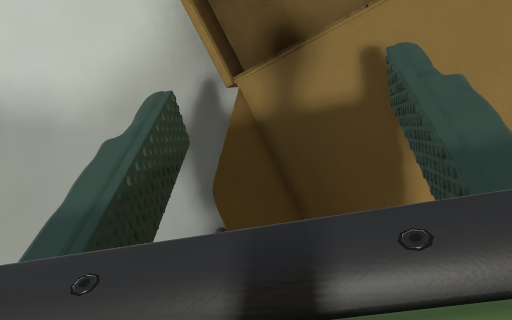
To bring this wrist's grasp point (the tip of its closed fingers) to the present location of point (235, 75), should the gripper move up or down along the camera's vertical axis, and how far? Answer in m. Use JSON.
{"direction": "up", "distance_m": 0.025}

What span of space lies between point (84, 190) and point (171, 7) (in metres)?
0.22

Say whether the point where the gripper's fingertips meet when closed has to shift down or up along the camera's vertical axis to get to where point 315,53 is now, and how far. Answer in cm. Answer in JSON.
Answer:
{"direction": "up", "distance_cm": 3.2}

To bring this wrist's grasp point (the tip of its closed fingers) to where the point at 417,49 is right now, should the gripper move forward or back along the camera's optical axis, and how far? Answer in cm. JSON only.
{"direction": "back", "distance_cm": 2.3}

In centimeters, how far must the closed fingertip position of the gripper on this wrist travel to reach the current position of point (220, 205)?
6.7

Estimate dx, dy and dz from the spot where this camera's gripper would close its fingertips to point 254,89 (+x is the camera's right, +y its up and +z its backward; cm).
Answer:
(-1.1, 1.4, -7.6)

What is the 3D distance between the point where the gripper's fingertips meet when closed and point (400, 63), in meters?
0.05

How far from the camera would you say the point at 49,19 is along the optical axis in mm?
334

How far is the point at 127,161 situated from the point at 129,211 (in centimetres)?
1.7

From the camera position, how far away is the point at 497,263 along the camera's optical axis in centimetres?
6.0

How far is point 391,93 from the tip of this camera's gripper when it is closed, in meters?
0.04

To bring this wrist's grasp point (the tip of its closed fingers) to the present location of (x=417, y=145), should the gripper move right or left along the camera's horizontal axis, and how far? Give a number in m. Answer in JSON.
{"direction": "right", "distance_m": 0.036}

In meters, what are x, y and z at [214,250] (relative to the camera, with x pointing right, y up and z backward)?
(-0.007, -0.014, -0.075)

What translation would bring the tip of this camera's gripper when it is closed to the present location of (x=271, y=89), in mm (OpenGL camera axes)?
(-1, 14, -74)

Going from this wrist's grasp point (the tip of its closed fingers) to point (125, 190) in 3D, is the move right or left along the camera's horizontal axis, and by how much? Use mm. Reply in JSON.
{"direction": "left", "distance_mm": 45}

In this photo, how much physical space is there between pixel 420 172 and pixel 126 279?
19.6cm

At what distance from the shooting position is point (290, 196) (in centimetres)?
25.4

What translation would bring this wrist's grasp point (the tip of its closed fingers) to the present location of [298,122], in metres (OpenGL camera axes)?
(0.013, -0.004, -0.071)

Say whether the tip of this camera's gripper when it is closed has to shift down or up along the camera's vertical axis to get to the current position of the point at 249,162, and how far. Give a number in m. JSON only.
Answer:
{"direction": "down", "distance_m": 0.025}

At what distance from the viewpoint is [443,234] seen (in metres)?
0.07
